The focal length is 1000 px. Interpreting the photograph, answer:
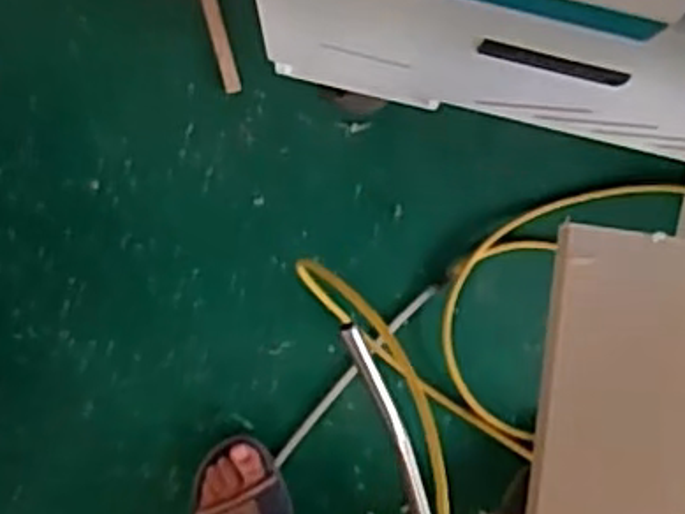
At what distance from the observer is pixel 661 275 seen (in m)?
0.408

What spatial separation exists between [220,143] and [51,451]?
44.7cm

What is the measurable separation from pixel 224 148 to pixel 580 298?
0.933m

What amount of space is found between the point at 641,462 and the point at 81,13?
1.078 metres

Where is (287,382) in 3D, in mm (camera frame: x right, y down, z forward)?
(-71, 160, 1293)

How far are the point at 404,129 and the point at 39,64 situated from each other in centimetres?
48.5

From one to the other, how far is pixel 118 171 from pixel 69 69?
150 millimetres

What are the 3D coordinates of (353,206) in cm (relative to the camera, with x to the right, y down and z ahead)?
(1.3, -6.6, 129.5)

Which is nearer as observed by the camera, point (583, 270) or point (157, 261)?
point (583, 270)

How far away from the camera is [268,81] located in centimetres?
128.6

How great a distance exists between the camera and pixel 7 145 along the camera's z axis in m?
1.295

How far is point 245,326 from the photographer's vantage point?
1.292 m

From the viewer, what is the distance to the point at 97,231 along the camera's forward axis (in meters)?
1.298

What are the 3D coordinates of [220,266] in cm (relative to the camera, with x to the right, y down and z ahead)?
(-15.8, 1.2, 129.5)

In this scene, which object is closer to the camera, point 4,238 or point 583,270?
point 583,270

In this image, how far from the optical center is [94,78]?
4.235ft

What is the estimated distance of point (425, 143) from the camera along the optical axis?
1279mm

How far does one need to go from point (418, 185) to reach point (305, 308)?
0.702 feet

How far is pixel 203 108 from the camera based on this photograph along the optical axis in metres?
1.288

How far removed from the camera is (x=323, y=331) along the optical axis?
4.237 ft
